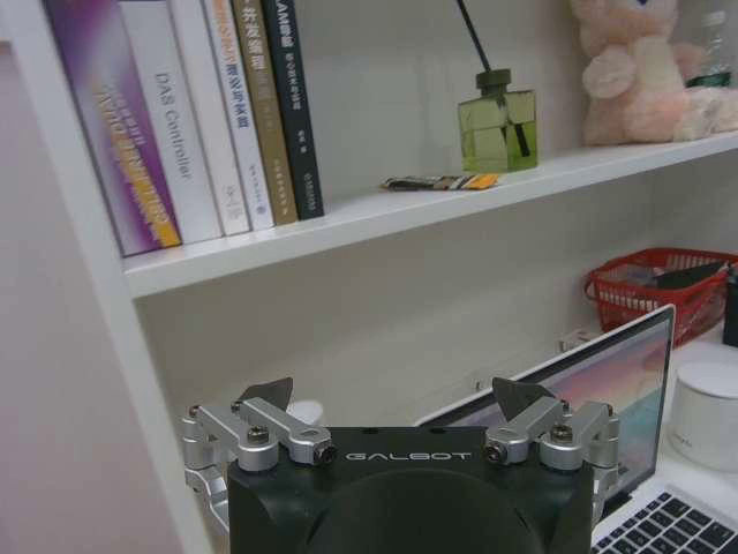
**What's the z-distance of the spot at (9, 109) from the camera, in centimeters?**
42.7 cm

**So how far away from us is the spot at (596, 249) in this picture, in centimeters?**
87.9 cm

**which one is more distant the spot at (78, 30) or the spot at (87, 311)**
the spot at (87, 311)

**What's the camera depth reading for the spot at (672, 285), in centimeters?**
84.0 cm

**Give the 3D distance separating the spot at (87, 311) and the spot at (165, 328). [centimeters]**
8.1 cm

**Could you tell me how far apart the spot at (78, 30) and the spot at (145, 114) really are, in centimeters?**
6.1 cm

